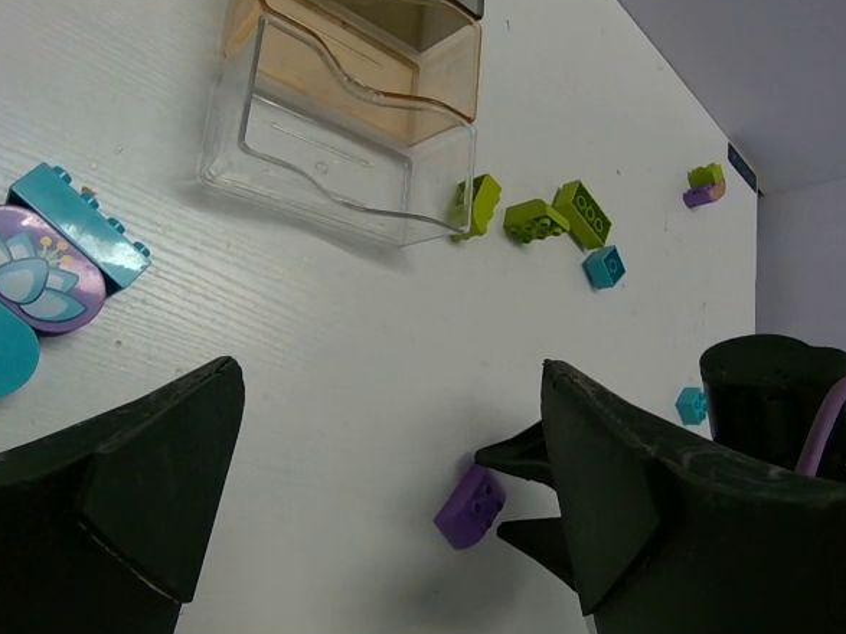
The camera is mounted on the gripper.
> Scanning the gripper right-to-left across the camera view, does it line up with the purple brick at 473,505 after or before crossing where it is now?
Before
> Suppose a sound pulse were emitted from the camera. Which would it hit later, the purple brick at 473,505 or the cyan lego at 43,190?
The purple brick
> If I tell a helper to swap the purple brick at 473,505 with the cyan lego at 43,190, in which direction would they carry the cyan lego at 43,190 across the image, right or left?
Right
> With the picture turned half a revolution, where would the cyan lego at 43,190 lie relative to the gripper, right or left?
Right
